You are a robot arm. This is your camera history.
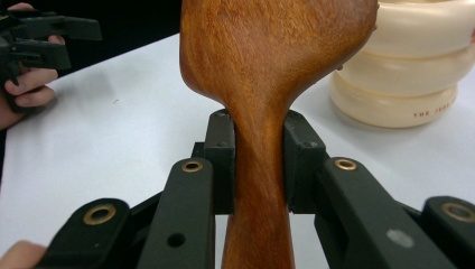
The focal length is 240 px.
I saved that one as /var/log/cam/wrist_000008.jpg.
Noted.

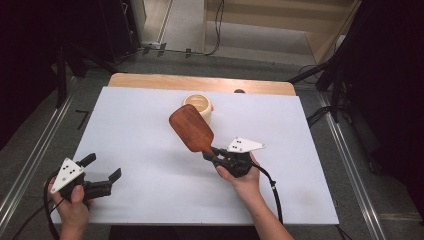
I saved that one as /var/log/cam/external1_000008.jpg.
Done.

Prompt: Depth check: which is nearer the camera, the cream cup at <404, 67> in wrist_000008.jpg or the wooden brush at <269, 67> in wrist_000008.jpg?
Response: The wooden brush is nearer the lens.

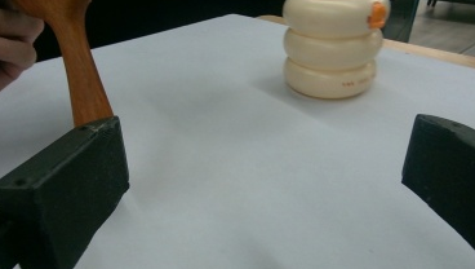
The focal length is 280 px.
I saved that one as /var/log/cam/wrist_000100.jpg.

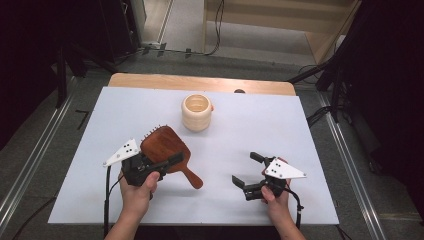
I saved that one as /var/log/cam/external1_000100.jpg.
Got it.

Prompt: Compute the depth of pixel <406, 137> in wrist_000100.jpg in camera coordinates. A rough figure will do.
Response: Looks like 9 in.

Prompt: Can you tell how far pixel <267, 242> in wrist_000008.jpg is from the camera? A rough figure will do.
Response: The depth is 3 in.

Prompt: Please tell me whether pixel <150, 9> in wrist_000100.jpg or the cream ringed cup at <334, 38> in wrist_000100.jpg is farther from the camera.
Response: Pixel <150, 9> in wrist_000100.jpg is further away.

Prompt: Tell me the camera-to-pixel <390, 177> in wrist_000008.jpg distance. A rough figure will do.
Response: Roughly 7 in from the viewpoint.

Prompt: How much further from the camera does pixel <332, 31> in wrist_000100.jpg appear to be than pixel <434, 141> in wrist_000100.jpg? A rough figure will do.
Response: Depth difference is 7 in.

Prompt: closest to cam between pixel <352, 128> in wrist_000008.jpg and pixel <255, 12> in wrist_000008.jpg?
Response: Looks like pixel <255, 12> in wrist_000008.jpg.

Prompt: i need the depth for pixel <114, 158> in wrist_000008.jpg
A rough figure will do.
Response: 9 in or so.

